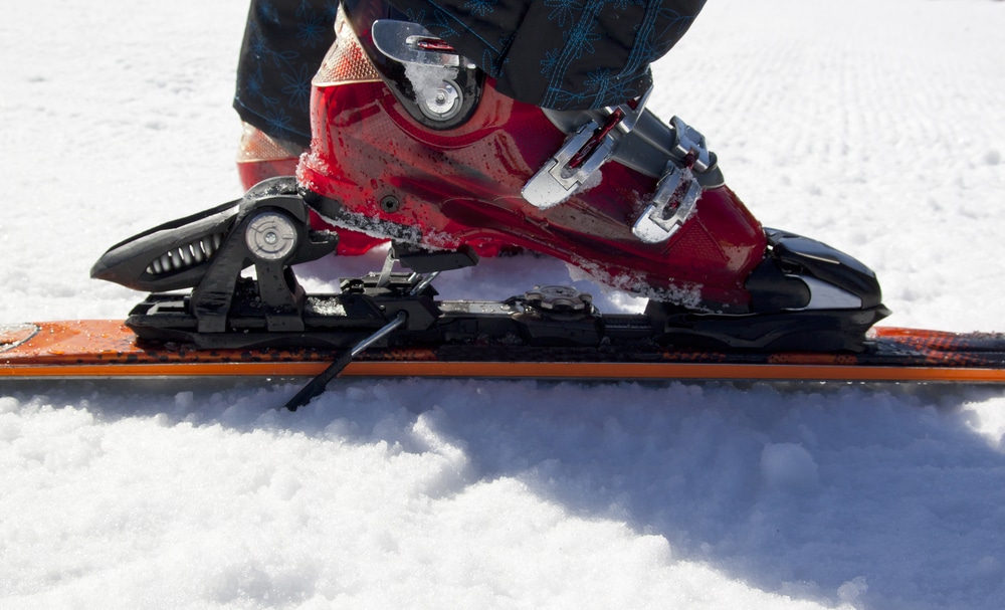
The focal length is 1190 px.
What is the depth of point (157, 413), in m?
0.69
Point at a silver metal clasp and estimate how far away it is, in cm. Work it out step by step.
Position in the image: (581, 156)
Opposite edges: (530, 203), (651, 90)
Span in the image = sqrt((651 - 530)**2 + (203 - 90)**2) = 166 px
Physical span ~ 9.8 cm
Depth = focal length * physical span / span in the image = 1190 * 9.8 / 166 = 70.3 cm
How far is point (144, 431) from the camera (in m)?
0.67
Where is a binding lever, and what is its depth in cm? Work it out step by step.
Position in the image: (227, 257)
Opposite edges: (92, 275), (336, 243)
Span in the image = sqrt((336 - 92)**2 + (275 - 243)**2) = 246 px
Physical span ~ 14.8 cm
Depth = focal length * physical span / span in the image = 1190 * 14.8 / 246 = 71.6 cm
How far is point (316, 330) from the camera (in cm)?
72.7
